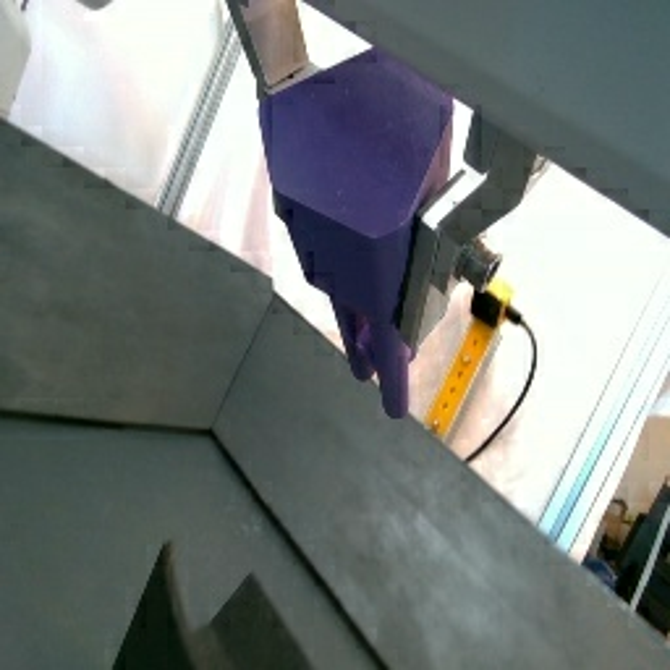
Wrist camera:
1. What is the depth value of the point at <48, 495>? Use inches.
12.4
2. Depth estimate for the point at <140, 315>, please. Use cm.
46.9
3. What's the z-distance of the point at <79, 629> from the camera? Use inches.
10.0
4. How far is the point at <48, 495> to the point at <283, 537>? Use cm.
23.4
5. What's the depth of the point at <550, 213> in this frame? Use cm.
59.8
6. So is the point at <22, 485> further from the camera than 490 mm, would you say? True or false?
False.
